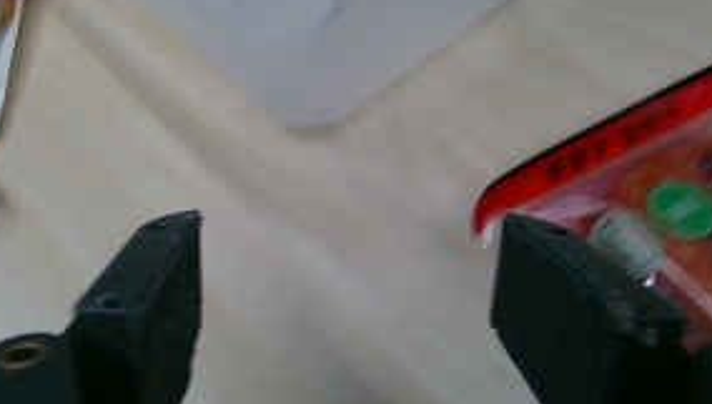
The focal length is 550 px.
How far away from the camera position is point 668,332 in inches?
2.79

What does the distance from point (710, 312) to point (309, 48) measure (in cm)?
12.1

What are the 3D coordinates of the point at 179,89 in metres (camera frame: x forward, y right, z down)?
(0.207, -0.069, -0.044)

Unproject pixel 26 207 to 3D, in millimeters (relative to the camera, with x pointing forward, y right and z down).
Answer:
(176, -114, 2)

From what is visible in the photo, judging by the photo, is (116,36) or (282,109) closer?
(282,109)

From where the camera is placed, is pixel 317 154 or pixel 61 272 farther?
pixel 317 154

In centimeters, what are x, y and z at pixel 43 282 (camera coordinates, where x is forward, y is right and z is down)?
(16.2, -9.9, 2.5)

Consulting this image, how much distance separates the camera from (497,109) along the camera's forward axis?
0.207 metres

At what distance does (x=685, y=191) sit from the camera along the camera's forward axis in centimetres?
15.9

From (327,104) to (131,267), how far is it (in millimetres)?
119

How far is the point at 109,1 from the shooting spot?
9.19 inches

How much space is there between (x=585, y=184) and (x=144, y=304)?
13.9 cm

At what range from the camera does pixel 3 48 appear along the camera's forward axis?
206mm

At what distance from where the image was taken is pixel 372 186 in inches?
7.35

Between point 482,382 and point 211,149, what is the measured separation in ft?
0.383

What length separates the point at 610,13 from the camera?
0.777ft

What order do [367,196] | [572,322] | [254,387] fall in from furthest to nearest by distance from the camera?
[367,196], [254,387], [572,322]

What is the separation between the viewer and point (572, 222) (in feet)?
0.535

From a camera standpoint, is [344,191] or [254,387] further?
[344,191]

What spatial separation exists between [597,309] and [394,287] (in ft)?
0.309

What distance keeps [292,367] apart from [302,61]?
0.287 ft

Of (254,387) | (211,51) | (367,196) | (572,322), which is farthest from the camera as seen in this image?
(211,51)

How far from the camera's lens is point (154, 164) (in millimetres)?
188
